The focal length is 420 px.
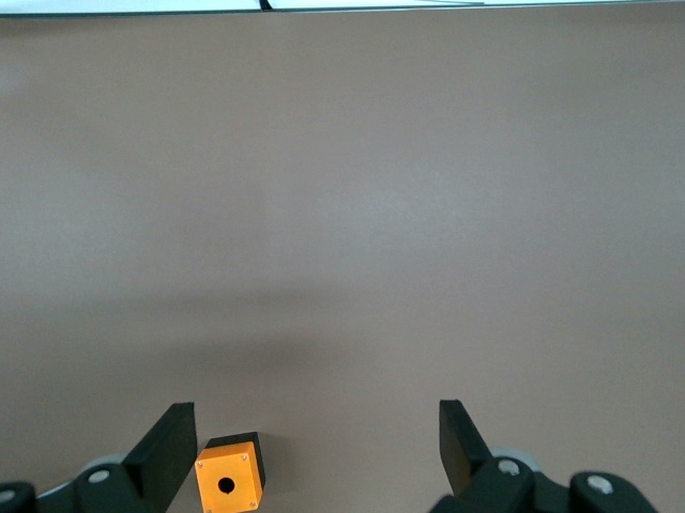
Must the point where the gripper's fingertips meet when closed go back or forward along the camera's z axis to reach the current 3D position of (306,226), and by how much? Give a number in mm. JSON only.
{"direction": "forward", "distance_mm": 426}

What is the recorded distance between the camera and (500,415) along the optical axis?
1.975 feet

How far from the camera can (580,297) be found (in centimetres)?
59.6

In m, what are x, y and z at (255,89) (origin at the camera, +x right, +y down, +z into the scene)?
(-0.126, -0.238, 0.581)

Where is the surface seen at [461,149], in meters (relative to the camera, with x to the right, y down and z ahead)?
(0.165, -0.155, 0.586)

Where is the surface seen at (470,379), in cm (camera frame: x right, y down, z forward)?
(18.2, 17.7, 60.0)

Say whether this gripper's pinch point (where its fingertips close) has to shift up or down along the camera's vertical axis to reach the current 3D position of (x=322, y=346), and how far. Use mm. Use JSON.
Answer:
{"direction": "down", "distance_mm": 68}

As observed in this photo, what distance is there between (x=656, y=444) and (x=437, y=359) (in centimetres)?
35.0

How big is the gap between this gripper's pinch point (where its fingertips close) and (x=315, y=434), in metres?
0.48

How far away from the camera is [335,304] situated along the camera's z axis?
59.4 cm

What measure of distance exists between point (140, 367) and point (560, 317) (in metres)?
0.61

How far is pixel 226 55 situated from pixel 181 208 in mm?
226

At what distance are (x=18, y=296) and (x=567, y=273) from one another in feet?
2.60

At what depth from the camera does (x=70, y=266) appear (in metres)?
0.59

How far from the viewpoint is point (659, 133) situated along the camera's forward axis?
1.923 ft

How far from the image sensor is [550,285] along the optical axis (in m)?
0.59

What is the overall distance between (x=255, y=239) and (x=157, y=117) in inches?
8.72

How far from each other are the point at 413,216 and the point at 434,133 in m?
0.12

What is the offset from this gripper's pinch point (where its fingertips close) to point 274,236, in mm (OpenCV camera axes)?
(-89, -90, 426)

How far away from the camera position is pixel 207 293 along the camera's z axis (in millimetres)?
592

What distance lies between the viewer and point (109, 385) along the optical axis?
1.953 feet

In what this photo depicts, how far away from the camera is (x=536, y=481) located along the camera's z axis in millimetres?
101
